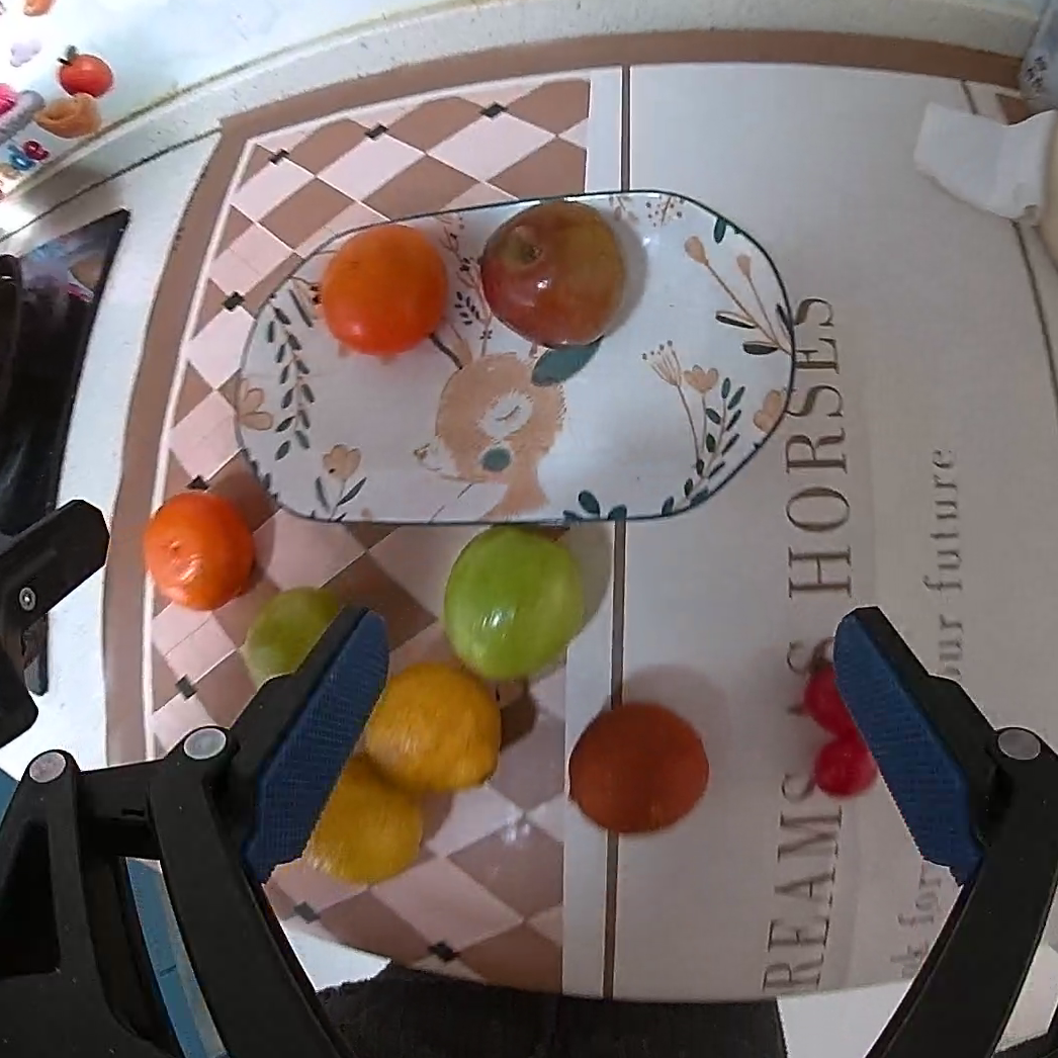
> If the white tissue were pushed a little toward the left edge of the frame, would it get farther from the centre?
no
> Knock the white tissue into the green apple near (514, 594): which way does the green apple go on camera, right or left?
left
